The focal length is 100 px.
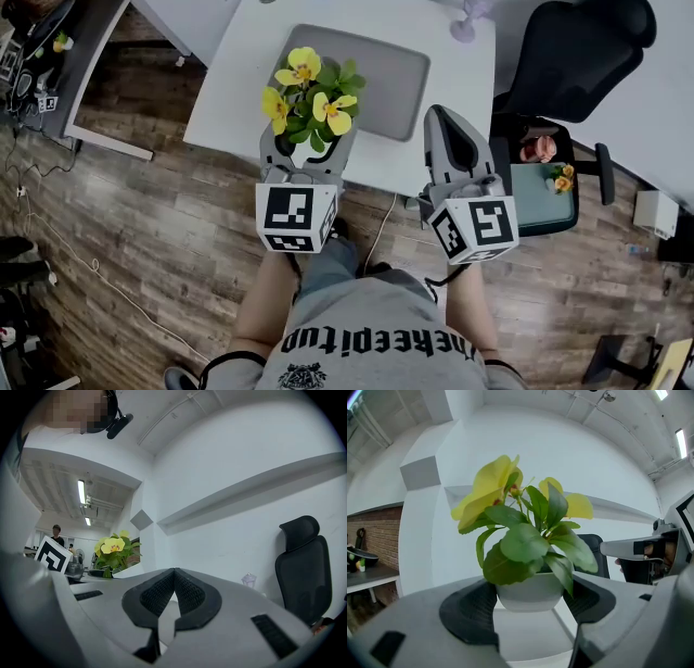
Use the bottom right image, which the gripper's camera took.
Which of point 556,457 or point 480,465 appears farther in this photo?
point 556,457

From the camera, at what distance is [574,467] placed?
70.9cm

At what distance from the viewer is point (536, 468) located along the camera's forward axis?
0.65m

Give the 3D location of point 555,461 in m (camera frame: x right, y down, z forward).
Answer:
(0.293, -0.587, 0.689)

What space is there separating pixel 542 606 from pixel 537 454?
929 millimetres

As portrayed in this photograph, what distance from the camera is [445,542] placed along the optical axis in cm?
62.5

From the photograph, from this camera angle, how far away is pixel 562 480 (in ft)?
2.19

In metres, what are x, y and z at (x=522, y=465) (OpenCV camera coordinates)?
(0.013, -0.477, 0.643)

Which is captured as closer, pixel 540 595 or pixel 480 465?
pixel 540 595

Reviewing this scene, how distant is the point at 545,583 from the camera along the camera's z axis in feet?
0.21

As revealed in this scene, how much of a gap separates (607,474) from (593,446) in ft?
1.68

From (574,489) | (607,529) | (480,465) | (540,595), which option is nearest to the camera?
(540,595)

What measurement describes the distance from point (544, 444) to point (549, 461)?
0.749ft

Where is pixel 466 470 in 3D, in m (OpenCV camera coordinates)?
(-0.399, -0.418, 0.590)

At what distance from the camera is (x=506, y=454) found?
0.64m

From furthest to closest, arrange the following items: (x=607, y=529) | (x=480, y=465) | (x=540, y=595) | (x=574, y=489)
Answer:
(x=607, y=529) > (x=574, y=489) > (x=480, y=465) > (x=540, y=595)

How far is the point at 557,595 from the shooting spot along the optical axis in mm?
69

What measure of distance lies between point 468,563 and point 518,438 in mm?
1155

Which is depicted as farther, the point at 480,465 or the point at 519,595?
the point at 480,465

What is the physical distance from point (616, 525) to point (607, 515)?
20.7 centimetres

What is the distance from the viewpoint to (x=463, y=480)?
0.58 m

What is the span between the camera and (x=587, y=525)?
0.81m

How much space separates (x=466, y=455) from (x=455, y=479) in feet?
0.77
